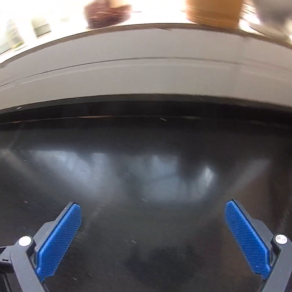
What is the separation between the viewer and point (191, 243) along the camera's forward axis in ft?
0.68

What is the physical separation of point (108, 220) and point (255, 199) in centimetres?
22.8

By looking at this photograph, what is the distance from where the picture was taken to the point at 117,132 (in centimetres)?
32.9

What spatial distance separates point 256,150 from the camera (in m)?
0.28

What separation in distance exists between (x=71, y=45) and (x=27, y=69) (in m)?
0.13

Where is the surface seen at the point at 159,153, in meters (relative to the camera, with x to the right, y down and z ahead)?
(0.022, 0.012, 0.294)

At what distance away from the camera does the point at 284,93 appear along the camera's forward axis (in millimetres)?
269

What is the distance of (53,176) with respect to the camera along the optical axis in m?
0.29

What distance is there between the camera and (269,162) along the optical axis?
10.35 inches

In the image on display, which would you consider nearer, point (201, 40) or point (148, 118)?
point (201, 40)

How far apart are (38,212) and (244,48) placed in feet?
1.44

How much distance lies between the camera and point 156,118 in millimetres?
342

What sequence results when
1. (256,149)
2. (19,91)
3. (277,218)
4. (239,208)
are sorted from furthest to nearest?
(19,91) > (256,149) > (277,218) > (239,208)

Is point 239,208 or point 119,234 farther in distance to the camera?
point 119,234

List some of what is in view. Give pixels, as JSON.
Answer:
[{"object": "pale white window ledge", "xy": [142, 59]}]

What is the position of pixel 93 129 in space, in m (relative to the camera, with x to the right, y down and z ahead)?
(-0.105, -0.034, 0.341)

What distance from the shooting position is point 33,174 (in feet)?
0.96

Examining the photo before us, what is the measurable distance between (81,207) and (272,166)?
333 mm
